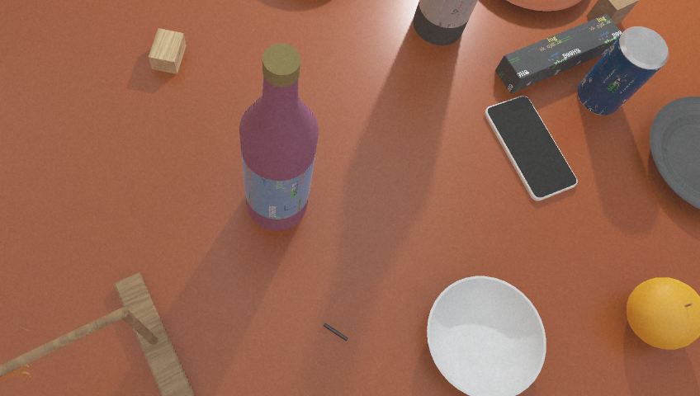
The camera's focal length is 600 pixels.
- From this vantage point, how far off is the bottle @ column 278, row 144?
A: 108.3 cm
B: 54.6 cm
- B
- Depth to the phone @ column 531, row 148, please.
A: 56.6 cm
B: 81.5 cm
- B
- Which is more close to camera, the block @ column 167, row 50 or the surface at column 20, row 328?
A: the surface at column 20, row 328
B: the block @ column 167, row 50
- A
- Range to the surface at column 606, row 13?
A: 89.3 cm
B: 60.0 cm
C: 132.9 cm
D: 198.0 cm
- A
- Checking: how far is the can @ column 622, row 70 from my camera right now?
A: 9.1 cm
B: 76.9 cm
C: 37.8 cm
D: 18.6 cm
- B
